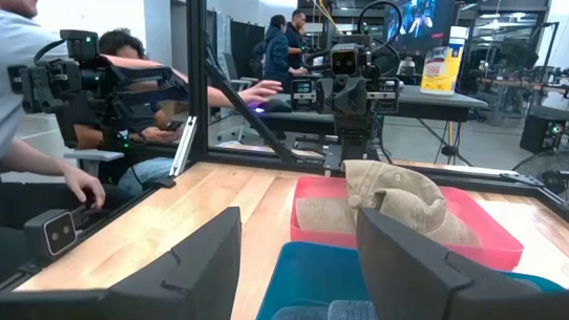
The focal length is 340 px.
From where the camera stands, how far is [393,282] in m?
0.082

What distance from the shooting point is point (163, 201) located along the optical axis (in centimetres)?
59.7

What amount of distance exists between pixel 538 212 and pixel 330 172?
1.316 feet

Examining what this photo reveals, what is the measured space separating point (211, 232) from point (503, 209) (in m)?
0.731

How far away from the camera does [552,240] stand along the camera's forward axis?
1.818ft

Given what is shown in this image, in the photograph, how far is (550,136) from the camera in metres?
3.653

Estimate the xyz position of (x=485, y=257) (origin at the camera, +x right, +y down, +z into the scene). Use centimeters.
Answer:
(22.5, 11.0, 38.6)

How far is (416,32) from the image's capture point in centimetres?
116.2

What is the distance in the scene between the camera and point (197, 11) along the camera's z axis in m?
0.720

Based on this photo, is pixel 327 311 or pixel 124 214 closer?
pixel 327 311

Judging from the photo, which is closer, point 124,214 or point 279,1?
point 124,214

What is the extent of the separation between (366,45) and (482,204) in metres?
0.391

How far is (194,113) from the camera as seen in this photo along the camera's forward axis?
2.612 ft

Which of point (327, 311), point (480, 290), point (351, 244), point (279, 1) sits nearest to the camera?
point (480, 290)

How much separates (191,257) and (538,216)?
75.6 centimetres

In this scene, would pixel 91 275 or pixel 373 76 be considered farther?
pixel 373 76

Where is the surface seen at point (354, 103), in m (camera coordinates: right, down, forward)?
(0.108, -0.088, 0.534)

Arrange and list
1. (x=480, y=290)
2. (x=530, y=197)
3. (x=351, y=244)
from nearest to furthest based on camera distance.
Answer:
1. (x=480, y=290)
2. (x=351, y=244)
3. (x=530, y=197)

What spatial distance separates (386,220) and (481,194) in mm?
743

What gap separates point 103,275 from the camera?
15.57 inches

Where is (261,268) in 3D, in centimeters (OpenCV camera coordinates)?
(-2.9, 13.8, 43.2)

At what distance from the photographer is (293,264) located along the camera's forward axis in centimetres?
36.1

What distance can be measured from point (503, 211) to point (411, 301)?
698 mm
